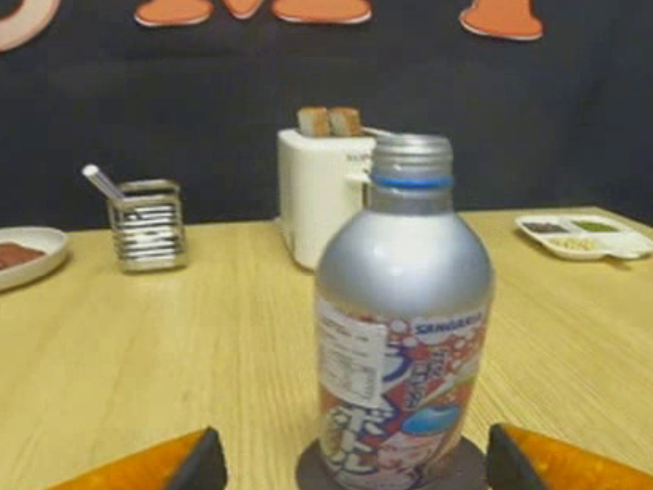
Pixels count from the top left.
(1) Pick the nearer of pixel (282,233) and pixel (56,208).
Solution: That would be pixel (282,233).
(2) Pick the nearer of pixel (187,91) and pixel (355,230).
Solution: That would be pixel (355,230).
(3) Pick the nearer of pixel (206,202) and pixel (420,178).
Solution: That would be pixel (420,178).
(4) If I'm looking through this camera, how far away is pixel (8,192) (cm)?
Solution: Maybe 71 centimetres.
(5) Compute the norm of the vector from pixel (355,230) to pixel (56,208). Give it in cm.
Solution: Approximately 69 centimetres.
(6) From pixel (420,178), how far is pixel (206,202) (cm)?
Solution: They're about 60 centimetres apart.
